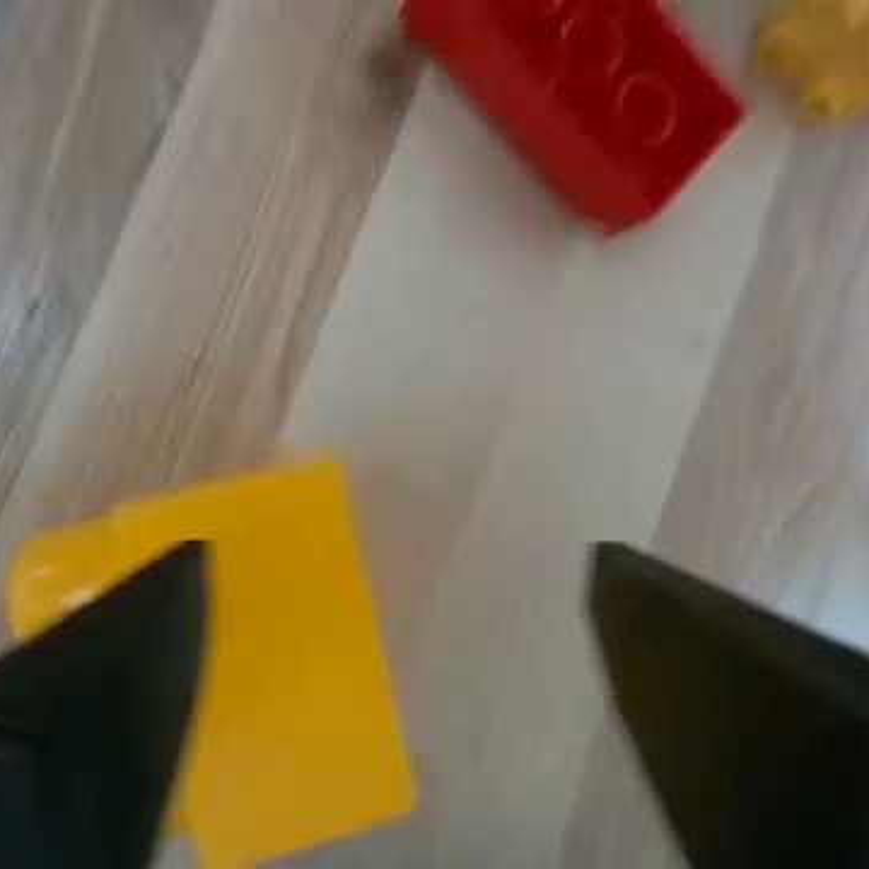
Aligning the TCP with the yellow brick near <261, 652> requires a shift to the left.
